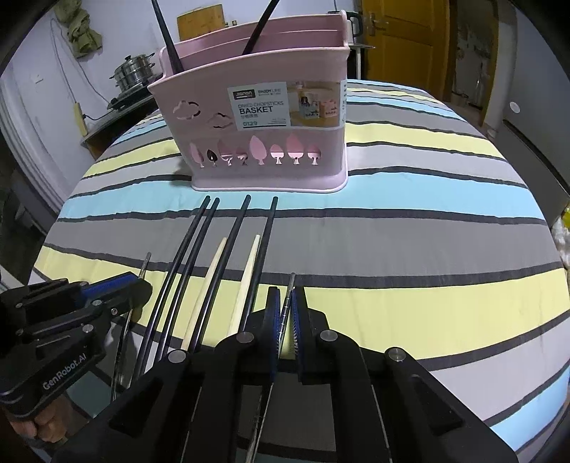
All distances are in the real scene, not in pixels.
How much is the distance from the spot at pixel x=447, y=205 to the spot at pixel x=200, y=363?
They're about 8in apart.
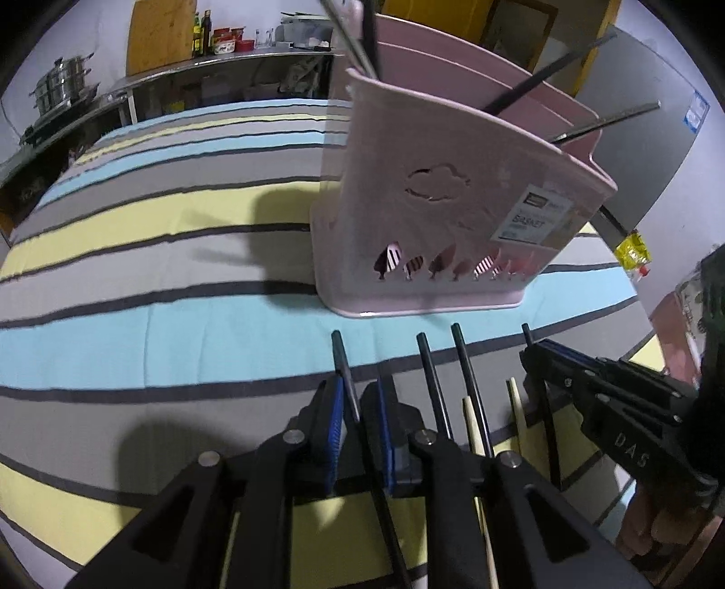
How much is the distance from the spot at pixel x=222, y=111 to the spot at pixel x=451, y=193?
They're about 16in apart.
